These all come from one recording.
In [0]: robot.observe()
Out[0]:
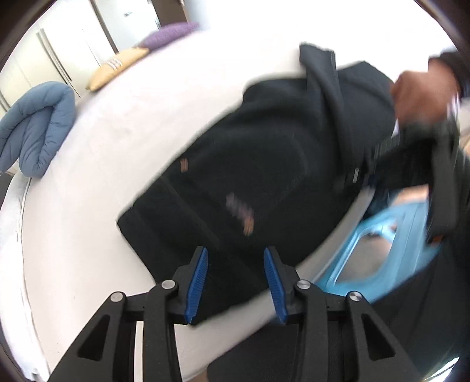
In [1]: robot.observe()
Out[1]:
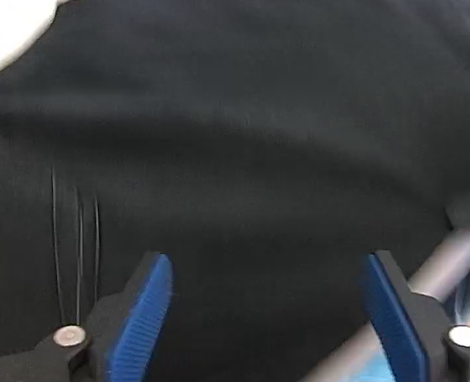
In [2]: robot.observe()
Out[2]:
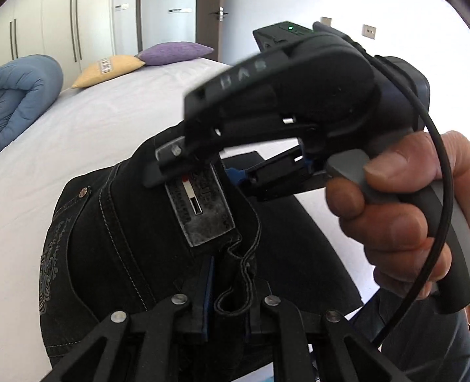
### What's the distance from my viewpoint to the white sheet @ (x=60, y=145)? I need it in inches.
13.4 inches

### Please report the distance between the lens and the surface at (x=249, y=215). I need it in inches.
5.0 inches

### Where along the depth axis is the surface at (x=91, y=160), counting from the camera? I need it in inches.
11.6 inches

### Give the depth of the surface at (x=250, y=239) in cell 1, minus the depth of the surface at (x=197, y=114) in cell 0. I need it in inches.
-3.8 inches

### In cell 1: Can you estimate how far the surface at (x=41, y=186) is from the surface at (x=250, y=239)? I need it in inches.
4.6 inches

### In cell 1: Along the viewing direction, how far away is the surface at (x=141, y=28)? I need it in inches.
9.9 inches

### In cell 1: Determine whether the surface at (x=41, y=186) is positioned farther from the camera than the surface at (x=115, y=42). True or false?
false

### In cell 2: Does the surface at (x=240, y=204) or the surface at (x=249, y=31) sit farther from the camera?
the surface at (x=249, y=31)

